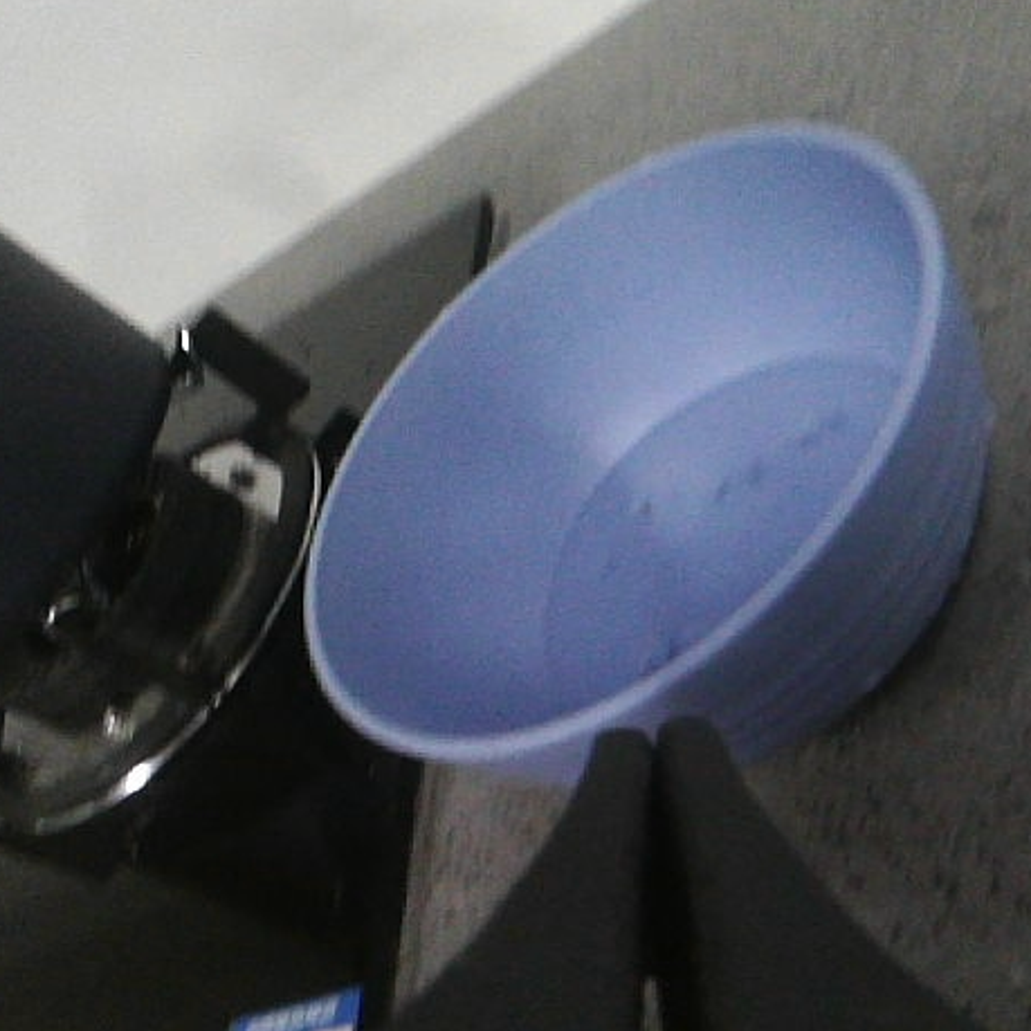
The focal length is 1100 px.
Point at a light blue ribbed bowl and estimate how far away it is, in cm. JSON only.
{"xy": [652, 463], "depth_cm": 27.3}
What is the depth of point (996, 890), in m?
0.18
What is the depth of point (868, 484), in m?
0.15
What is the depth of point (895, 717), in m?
0.21
